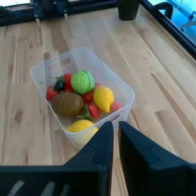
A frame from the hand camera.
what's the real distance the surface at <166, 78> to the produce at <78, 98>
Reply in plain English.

Around 238 mm, point to point.

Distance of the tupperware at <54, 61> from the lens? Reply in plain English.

That's 388 mm.

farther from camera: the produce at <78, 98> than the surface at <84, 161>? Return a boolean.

True

